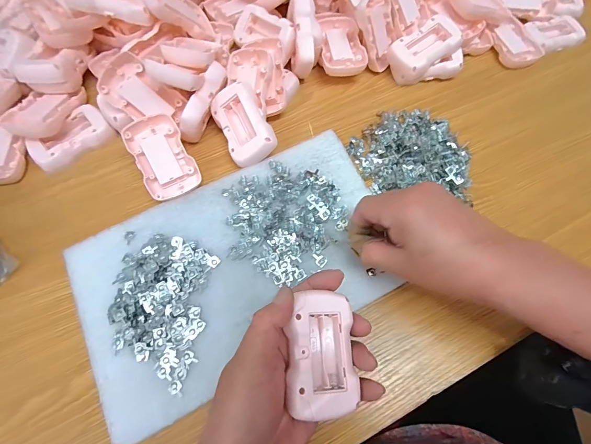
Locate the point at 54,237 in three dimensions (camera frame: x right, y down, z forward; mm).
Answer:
(-244, 16, 317)

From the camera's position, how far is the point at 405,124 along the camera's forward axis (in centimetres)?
37.5

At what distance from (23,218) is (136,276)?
141 mm

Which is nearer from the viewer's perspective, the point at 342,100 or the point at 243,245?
the point at 243,245

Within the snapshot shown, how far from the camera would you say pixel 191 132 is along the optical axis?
332 millimetres

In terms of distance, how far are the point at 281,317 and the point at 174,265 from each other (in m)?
0.135

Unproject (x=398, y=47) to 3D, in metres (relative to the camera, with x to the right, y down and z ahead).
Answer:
(0.128, -0.217, 0.391)

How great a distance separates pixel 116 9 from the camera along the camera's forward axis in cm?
34.0

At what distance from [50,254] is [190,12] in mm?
326

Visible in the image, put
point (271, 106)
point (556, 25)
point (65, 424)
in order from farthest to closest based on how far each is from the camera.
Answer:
1. point (556, 25)
2. point (271, 106)
3. point (65, 424)

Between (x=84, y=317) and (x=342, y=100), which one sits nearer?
(x=84, y=317)

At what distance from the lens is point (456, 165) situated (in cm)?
34.3

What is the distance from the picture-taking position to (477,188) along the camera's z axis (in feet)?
1.168

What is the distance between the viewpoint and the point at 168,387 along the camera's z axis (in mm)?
259

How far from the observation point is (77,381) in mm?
273

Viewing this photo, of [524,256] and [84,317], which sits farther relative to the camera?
[84,317]

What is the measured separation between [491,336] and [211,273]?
272 millimetres

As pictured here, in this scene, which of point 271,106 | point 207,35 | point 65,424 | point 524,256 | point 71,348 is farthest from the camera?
point 207,35

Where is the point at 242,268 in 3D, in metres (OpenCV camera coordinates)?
(-0.050, 0.044, 0.300)

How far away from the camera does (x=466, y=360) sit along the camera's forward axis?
285 millimetres

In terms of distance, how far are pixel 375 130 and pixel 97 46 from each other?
1.221 feet

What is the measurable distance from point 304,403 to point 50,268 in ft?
0.922

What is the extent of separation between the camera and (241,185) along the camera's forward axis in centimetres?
33.3
